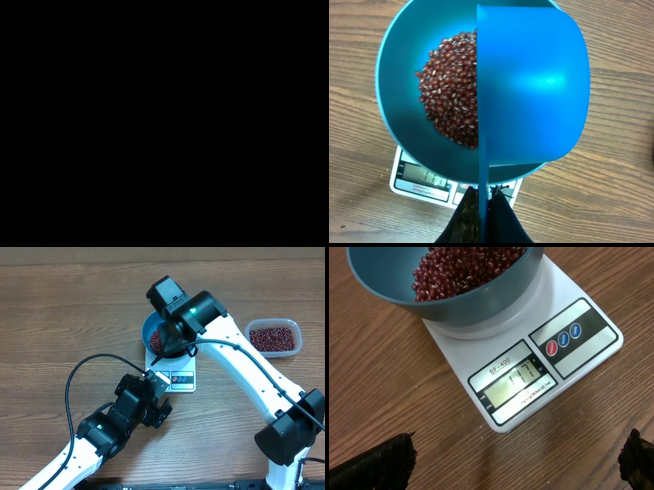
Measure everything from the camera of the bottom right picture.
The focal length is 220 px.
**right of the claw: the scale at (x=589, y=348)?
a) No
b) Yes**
b

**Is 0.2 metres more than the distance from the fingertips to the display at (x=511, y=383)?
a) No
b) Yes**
b

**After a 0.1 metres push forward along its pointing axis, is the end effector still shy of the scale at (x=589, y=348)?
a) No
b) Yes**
b

